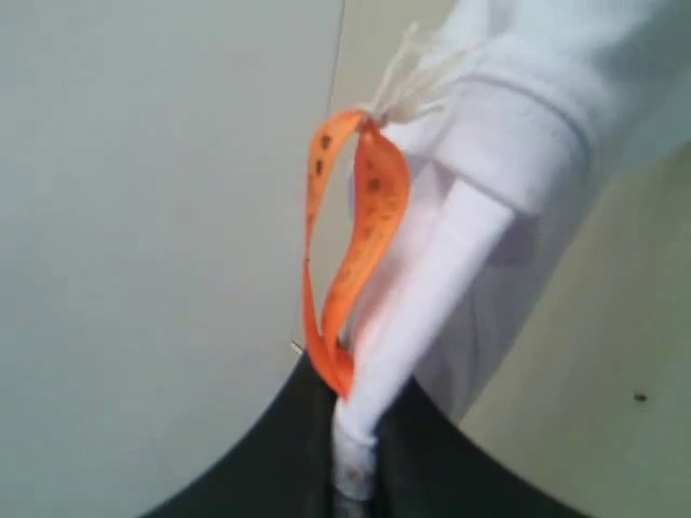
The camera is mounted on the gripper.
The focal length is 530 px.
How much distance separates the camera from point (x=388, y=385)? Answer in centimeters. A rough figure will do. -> approx. 9 centimeters
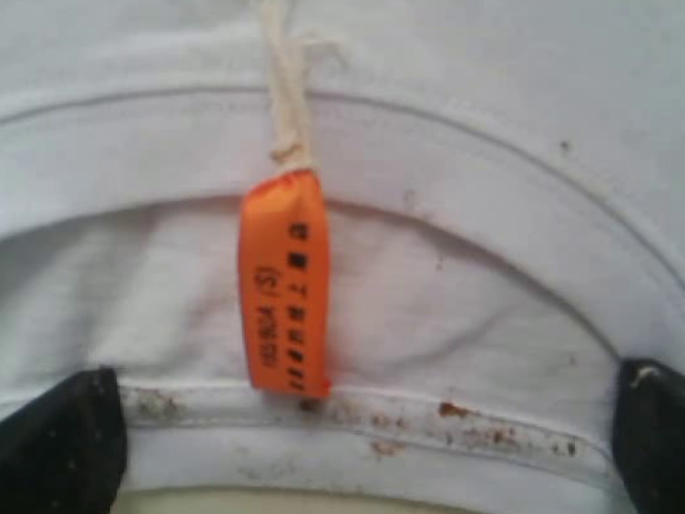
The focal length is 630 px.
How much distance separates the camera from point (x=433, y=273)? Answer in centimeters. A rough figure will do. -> approx. 12 centimeters
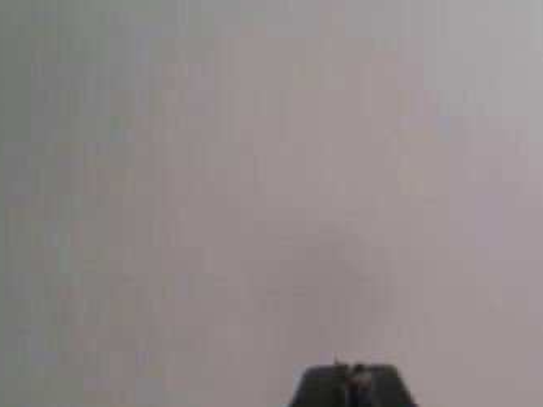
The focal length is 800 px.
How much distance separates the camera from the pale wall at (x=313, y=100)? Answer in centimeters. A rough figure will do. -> approx. 79 centimeters
